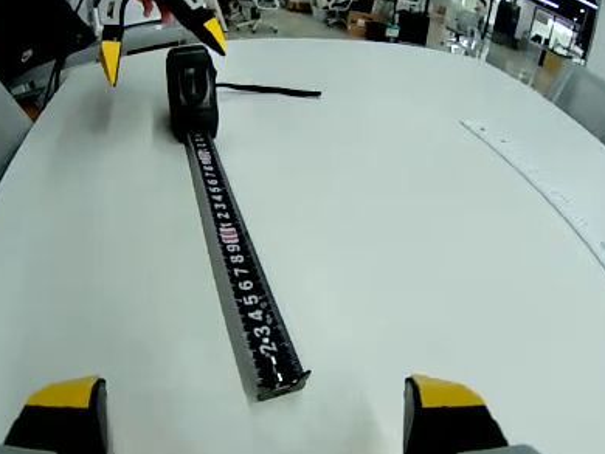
(1) How much distance separates the camera from the case located at (193,87)?
A. 10.6 inches
B. 21.7 inches
C. 44.5 inches
Solution: A
(2) So how far is the blade located at (235,261) from the case located at (193,87)?
A. 10.6 inches
B. 4.7 inches
C. 7.1 inches
D. 3.2 inches
Solution: C
(3) Tell me: pixel (207,134) or the blade located at (235,261), which is nearer the camera?
A. pixel (207,134)
B. the blade located at (235,261)
Solution: B
(4) what depth is pixel (427,33) at
A. 829.8 inches
B. 169.8 inches
C. 489.0 inches
D. 288.2 inches
Solution: B
(5) Which one is more distant from the lens: pixel (79,79) or pixel (48,64)?
A. pixel (79,79)
B. pixel (48,64)
Solution: B
